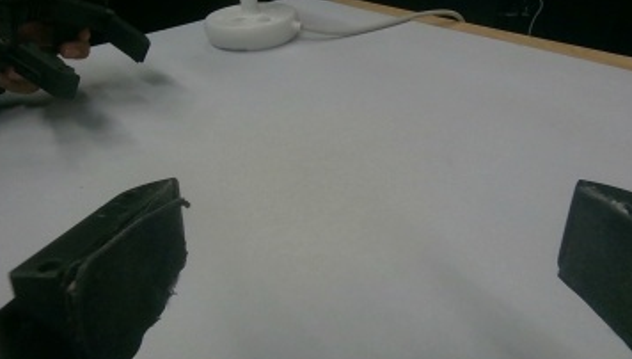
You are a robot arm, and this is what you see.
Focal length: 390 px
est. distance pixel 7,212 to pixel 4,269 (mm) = 55
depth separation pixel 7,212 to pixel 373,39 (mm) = 210
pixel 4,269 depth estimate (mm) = 215
